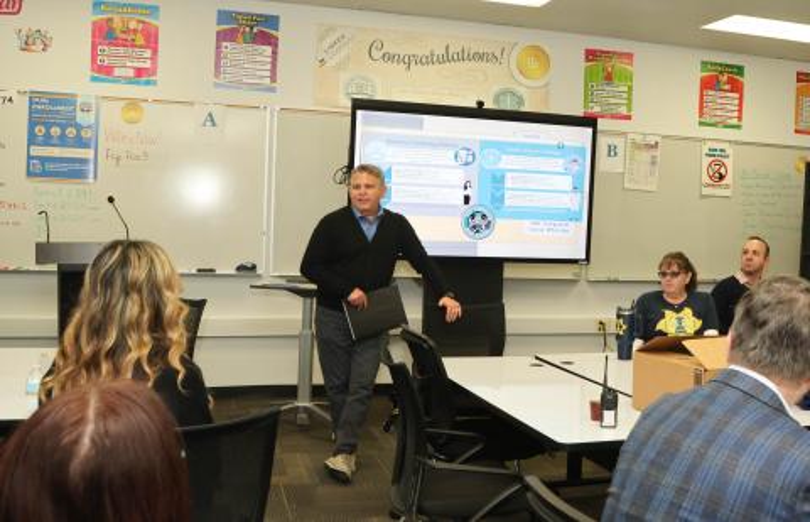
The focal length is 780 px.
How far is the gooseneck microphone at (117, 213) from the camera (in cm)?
487.5
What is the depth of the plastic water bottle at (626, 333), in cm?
361.1
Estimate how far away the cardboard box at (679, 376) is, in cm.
247.3
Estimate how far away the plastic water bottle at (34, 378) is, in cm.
238.7
